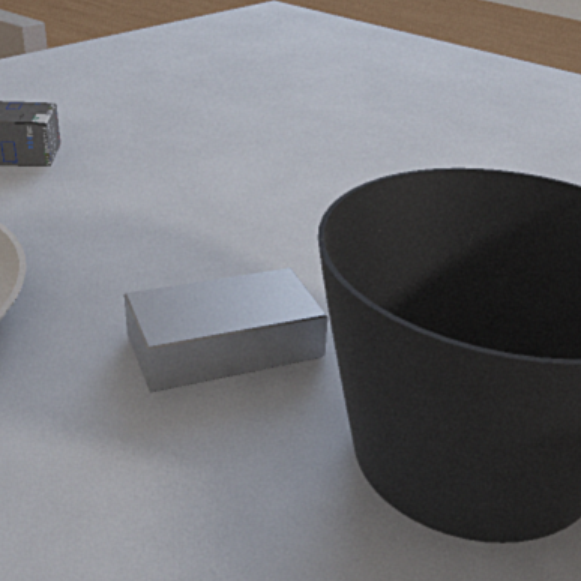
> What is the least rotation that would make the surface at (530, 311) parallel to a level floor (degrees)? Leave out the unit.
78
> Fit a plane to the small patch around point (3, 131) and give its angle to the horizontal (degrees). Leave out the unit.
89
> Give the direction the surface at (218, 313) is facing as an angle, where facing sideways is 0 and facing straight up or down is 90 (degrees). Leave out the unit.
90
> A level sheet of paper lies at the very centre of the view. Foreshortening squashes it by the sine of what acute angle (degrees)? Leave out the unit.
31
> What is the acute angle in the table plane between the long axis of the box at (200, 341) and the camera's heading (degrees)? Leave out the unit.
68
